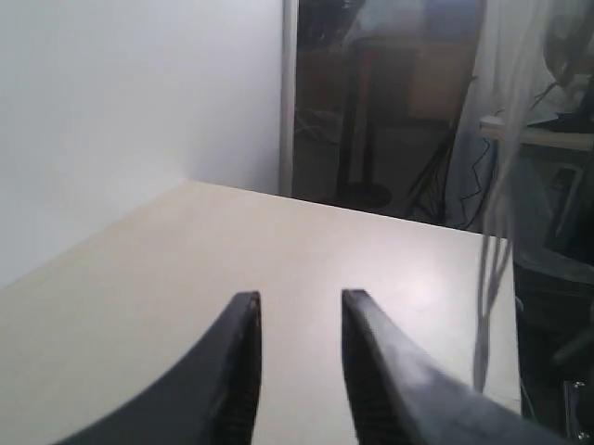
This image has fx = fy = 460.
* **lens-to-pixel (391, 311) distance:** 0.642 m
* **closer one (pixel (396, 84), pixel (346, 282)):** pixel (346, 282)
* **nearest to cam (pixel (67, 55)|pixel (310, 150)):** pixel (67, 55)
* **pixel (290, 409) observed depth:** 0.488 m
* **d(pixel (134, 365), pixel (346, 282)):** 0.321 m
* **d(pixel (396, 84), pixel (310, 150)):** 0.988 m
